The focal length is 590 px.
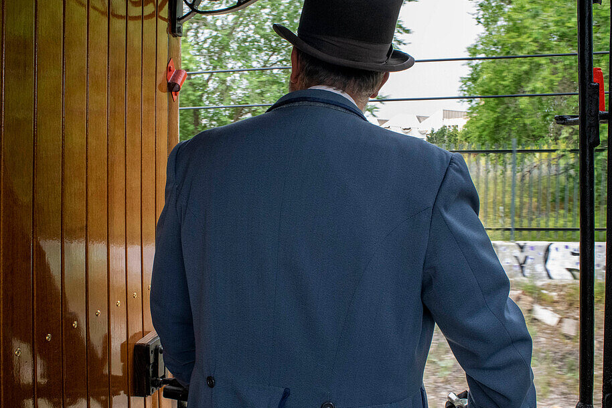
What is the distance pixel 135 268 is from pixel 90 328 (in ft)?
0.98

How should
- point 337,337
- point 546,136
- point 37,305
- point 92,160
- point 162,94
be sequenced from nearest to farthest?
point 337,337 → point 37,305 → point 92,160 → point 162,94 → point 546,136

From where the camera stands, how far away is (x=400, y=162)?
1018 mm

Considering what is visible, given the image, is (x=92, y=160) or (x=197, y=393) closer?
(x=197, y=393)

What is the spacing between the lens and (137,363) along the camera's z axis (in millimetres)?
1657

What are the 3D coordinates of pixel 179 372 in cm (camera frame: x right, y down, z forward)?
(-29, 38, 134)

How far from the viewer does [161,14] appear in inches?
72.7

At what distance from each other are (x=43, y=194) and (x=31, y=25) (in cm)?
33

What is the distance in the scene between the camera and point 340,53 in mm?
1101

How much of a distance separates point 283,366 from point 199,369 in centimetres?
20

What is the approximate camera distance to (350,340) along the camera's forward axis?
98 cm

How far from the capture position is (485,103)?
6.64 meters

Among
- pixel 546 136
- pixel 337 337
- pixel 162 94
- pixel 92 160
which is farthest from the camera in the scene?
pixel 546 136

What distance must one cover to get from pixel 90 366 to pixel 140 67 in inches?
32.6

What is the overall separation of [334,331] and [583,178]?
0.78m

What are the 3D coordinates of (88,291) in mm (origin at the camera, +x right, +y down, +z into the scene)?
(-514, 206, 1392)

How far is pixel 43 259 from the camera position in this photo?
1197 mm

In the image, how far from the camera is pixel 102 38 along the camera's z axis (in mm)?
1440

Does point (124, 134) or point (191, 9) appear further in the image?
point (191, 9)

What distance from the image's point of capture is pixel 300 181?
1.03 m

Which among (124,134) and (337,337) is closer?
(337,337)

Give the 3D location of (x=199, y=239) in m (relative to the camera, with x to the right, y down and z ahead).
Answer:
(-0.20, 0.07, 1.13)

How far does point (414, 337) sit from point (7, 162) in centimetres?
80
